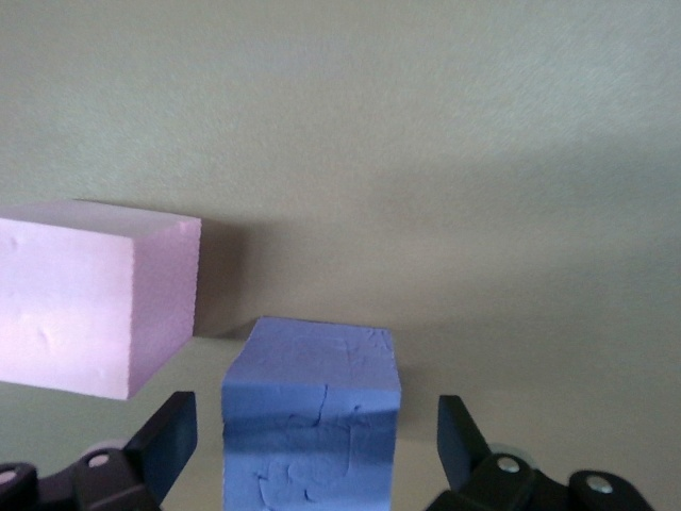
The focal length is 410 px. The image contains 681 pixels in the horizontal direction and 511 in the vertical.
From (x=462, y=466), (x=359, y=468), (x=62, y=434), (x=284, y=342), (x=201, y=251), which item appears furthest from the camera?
(x=62, y=434)

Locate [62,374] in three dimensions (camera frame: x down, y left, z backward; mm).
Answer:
(40, 99, -144)

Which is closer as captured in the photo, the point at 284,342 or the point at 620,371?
the point at 284,342

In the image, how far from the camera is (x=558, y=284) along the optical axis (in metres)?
0.19

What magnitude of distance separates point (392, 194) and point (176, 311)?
10.6 centimetres

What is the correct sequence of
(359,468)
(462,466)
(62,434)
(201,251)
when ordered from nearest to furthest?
1. (462,466)
2. (359,468)
3. (201,251)
4. (62,434)

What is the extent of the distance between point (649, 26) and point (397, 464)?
22.6 cm

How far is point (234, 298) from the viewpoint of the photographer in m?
0.20

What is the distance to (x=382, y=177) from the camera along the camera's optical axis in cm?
18.2

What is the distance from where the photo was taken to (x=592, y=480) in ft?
0.32

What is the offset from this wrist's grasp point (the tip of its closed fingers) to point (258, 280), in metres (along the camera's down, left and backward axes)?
(-0.053, 0.030, -0.031)

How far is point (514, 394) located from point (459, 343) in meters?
0.04

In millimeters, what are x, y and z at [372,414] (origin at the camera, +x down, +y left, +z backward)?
(52, -10, -137)

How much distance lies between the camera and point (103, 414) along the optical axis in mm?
214

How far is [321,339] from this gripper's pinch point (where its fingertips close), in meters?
0.03

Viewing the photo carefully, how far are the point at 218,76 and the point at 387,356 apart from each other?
0.453 feet

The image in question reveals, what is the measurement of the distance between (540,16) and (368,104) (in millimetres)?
77

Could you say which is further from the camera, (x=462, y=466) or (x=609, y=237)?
(x=609, y=237)

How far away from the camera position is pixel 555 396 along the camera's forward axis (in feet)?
0.66

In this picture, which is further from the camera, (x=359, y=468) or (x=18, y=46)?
(x=18, y=46)

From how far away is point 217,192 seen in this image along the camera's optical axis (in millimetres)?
187

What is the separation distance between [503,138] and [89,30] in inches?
7.21

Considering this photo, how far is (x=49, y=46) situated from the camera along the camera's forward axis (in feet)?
0.58

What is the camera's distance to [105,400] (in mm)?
213

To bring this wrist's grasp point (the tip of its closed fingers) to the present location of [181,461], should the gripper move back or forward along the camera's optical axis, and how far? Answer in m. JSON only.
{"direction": "back", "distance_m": 0.026}

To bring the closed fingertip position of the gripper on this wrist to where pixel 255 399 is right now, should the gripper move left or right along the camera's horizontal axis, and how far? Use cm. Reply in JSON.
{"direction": "left", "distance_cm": 1.9}

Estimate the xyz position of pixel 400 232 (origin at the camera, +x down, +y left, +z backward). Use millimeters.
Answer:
(-12, -26, -187)
